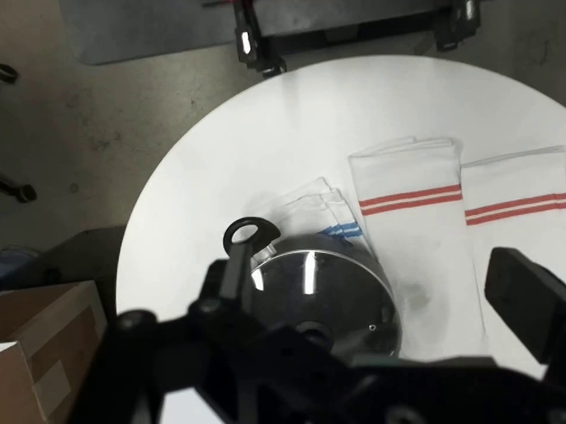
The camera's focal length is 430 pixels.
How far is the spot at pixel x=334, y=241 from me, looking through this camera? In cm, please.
64.3 cm.
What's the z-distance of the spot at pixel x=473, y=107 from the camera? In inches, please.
24.2 in.
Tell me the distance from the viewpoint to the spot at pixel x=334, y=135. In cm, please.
65.5 cm.
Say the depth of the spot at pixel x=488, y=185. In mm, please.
637 mm.
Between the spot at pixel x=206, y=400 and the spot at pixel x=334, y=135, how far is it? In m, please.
0.574 m.
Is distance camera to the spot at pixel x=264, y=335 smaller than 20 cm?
Yes.
